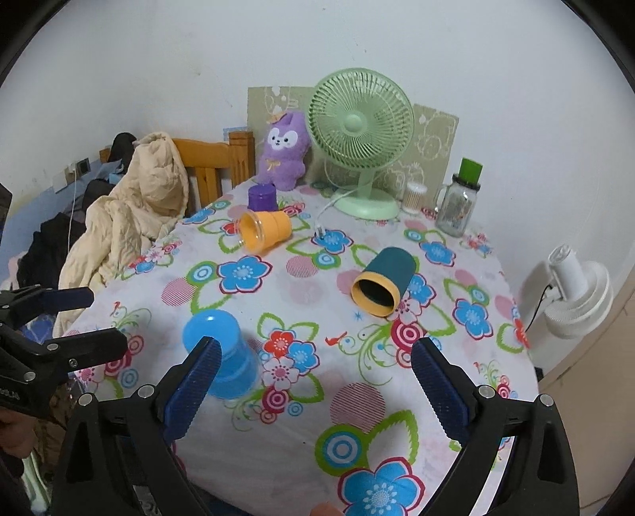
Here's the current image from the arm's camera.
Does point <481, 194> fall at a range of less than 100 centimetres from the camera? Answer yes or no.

yes

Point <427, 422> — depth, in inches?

around 8.1 inches

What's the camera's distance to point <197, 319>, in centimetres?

around 19.7 centimetres

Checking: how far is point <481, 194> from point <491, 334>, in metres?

around 0.448 metres

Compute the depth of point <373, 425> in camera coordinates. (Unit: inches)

around 8.2 inches

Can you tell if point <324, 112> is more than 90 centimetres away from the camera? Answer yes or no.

no

